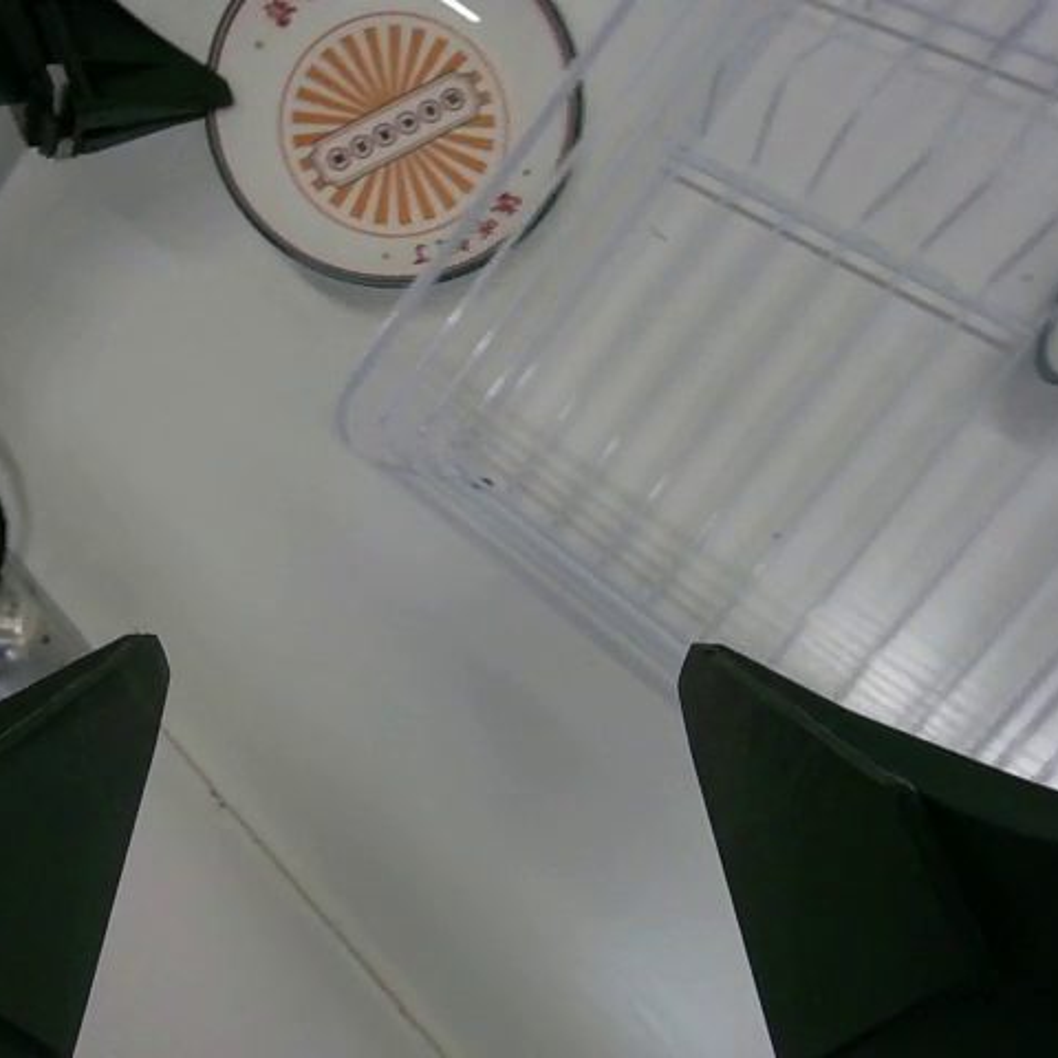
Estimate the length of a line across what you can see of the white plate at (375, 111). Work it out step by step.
Physical size ≈ 18.7 cm
Opposite edges: (210, 143), (514, 143)
Size in pixels = 514 − 210 = 304 px
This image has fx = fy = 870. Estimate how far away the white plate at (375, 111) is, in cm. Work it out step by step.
Distance = focal length × physical size / size in pixels = 870 × 18.7 / 304 = 53.5 cm
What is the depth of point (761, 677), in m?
0.12
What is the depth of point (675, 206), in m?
0.46
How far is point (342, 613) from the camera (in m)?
0.49
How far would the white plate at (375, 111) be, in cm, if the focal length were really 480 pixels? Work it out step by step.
Distance = focal length × physical size / size in pixels = 480 × 18.7 / 304 = 29.5 cm
